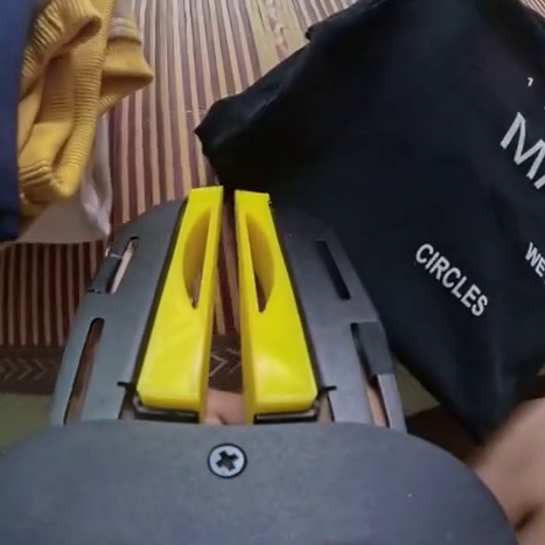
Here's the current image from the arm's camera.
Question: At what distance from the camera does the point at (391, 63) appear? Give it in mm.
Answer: 203 mm.

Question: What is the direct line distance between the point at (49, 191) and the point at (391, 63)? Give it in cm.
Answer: 24 cm.

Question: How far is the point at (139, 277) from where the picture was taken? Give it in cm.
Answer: 8 cm.

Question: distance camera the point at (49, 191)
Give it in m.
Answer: 0.09 m.

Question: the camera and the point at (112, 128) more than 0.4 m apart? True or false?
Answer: False.

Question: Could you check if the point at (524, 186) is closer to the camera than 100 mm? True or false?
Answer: False.

